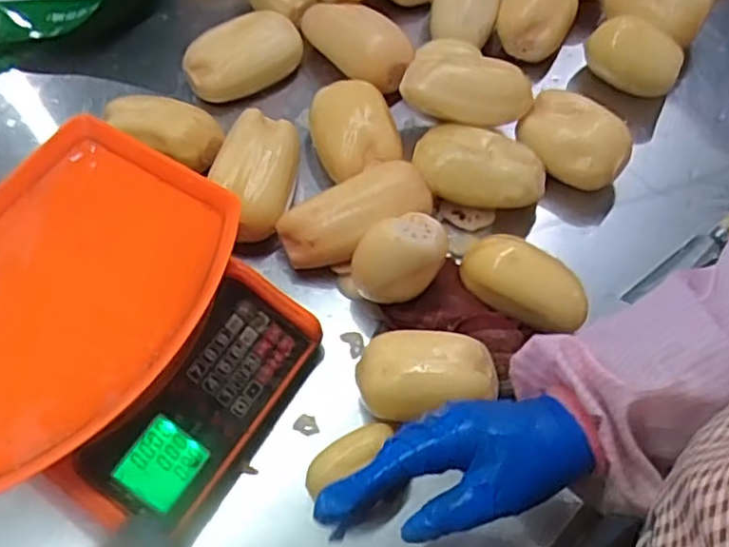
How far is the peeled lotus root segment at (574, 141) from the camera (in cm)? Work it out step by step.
Edges: (529, 110), (622, 172)
Actual size: about 11.5 cm
Apparent size = sqrt((622 - 529)^2 + (172 - 110)^2) = 112 px
Focal length: about 680 px
Distance from the camera = focal length * actual size / apparent size = 680 * 11.5 / 112 = 69.8 cm
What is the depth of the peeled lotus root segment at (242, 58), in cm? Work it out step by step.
Edges: (187, 82), (300, 34)
Actual size: about 13.9 cm
Apparent size = sqrt((300 - 187)^2 + (82 - 34)^2) = 123 px
Distance from the camera = focal length * actual size / apparent size = 680 * 13.9 / 123 = 76.8 cm
